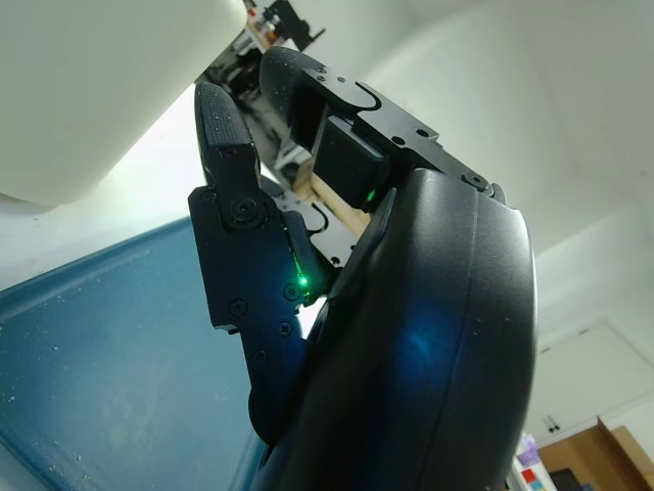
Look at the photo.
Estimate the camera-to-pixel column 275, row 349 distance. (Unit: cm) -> I'd say 7.0 cm.
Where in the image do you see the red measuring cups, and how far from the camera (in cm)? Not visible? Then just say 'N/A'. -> N/A
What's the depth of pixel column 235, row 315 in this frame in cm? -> About 7.2 cm from the camera.
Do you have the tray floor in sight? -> yes
